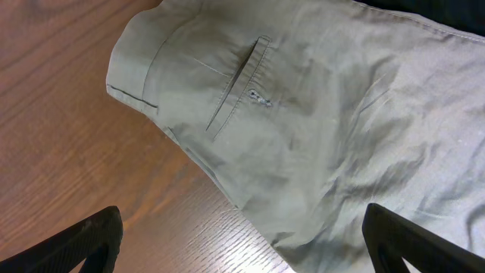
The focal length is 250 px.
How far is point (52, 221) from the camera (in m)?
0.299
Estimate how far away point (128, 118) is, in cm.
28.5
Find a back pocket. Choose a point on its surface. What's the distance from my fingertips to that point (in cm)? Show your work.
Where the fingertips would meet: at (239, 225), depth ≈ 9.5 cm
Back pocket: at (243, 76), depth ≈ 21.6 cm
Forward = object depth − fingertip depth = 21.6 − 9.5 = 12.1 cm
Right of the fingertips ≈ 0.3 cm
Down from the fingertips ≈ -8.7 cm
Total distance = √(forward² + right² + down²) = √(12.1² + 0.3² + (-8.7)²) = 14.9 cm
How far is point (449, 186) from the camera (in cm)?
23.0
